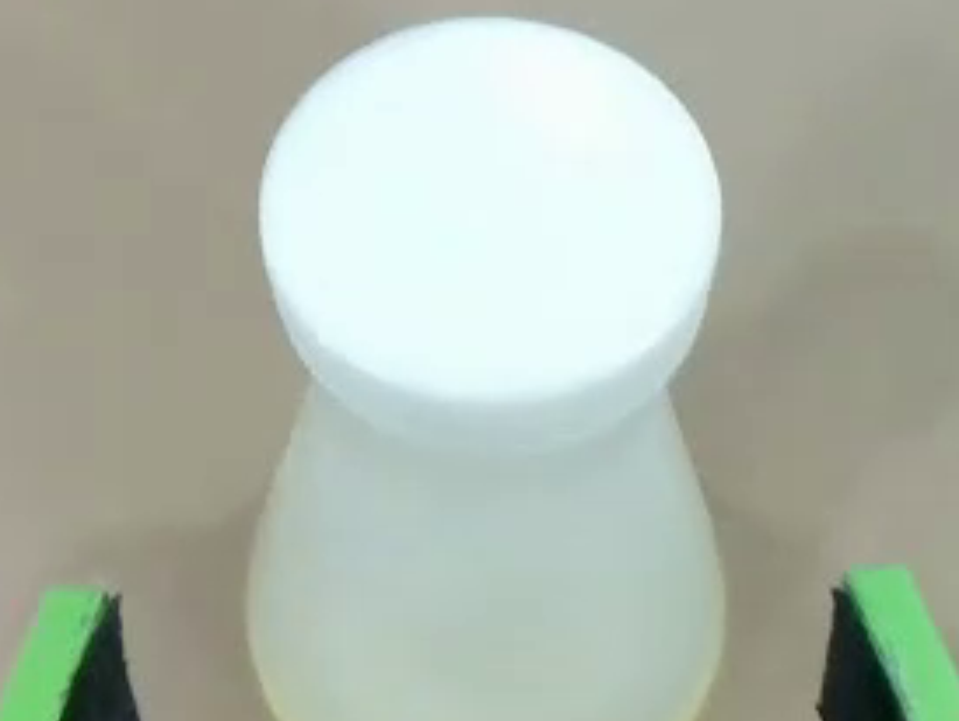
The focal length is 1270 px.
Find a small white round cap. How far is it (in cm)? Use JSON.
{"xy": [491, 197], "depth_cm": 13.4}
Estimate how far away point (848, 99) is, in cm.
35.9
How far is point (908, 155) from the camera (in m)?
0.35
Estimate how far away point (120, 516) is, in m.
0.29
